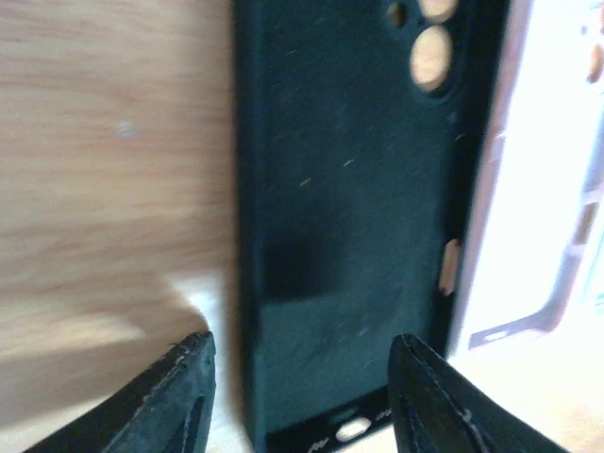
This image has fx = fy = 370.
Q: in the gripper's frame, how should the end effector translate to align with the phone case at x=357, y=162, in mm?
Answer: 15 mm right, 43 mm up
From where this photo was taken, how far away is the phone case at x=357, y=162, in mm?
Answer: ~100 mm
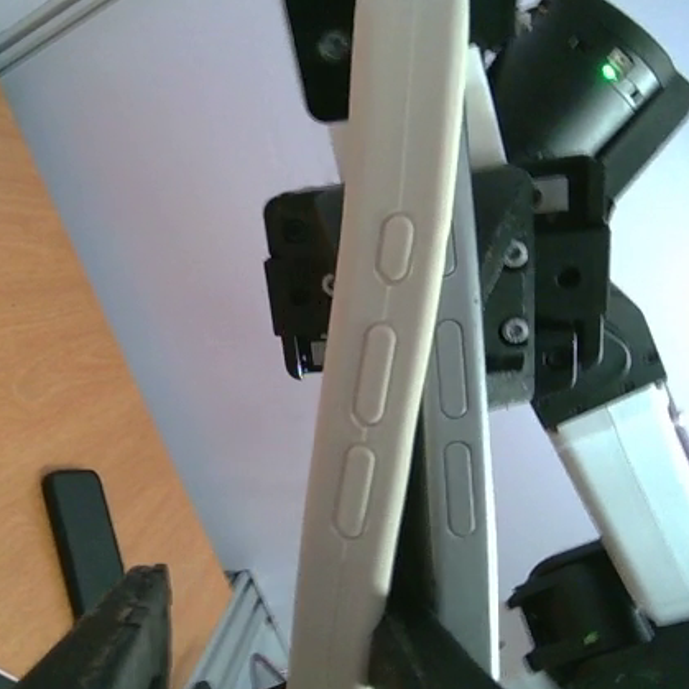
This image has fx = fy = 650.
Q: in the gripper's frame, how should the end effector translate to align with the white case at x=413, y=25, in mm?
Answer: 18 mm right, 76 mm up
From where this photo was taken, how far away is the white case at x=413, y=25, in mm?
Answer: ~75 mm
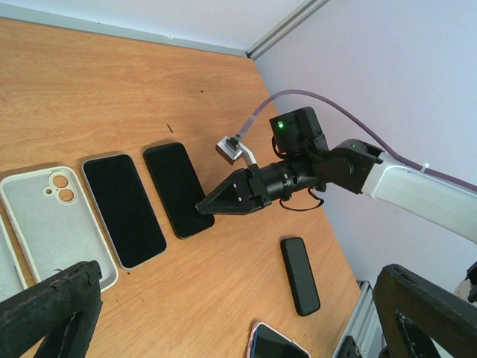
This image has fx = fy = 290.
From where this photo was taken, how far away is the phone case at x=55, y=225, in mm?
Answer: ~316 mm
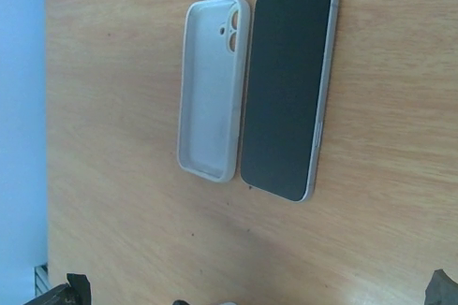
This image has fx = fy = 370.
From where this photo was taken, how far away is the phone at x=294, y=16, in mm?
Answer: ~248 mm
